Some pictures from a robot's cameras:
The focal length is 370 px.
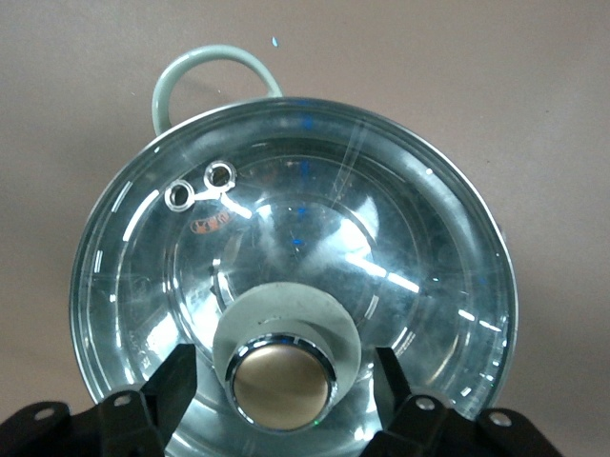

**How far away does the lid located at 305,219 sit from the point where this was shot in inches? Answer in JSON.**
{"value_in": 9.6}

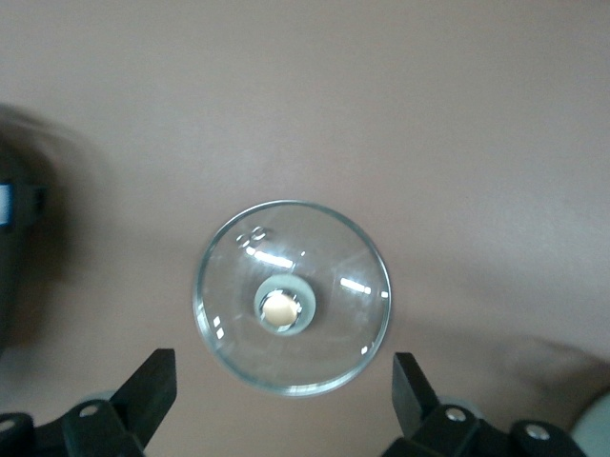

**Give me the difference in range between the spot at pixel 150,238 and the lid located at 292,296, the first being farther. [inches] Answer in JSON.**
{"value_in": 2.7}

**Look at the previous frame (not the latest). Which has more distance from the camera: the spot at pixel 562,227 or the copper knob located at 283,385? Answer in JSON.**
{"value": "spot at pixel 562,227"}

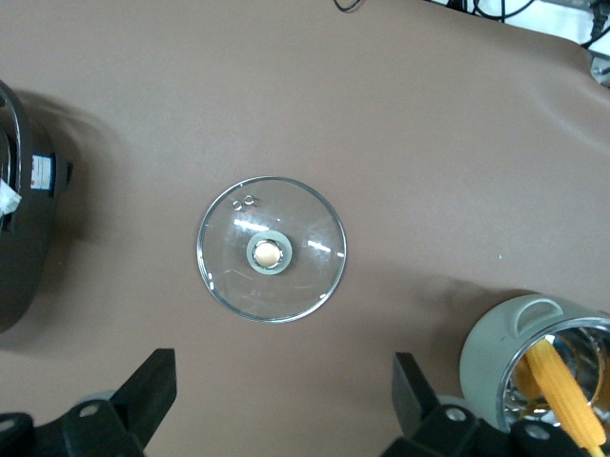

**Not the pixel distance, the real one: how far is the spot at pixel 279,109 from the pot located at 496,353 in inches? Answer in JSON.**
{"value_in": 19.3}

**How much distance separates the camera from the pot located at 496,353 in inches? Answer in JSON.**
{"value_in": 20.6}

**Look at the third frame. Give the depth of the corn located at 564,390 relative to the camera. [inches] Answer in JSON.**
{"value_in": 20.7}

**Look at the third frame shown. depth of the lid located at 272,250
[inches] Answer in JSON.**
{"value_in": 21.7}

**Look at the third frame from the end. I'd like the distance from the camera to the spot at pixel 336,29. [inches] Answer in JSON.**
{"value_in": 11.7}

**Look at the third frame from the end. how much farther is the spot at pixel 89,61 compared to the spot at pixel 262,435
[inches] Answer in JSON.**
{"value_in": 3.2}

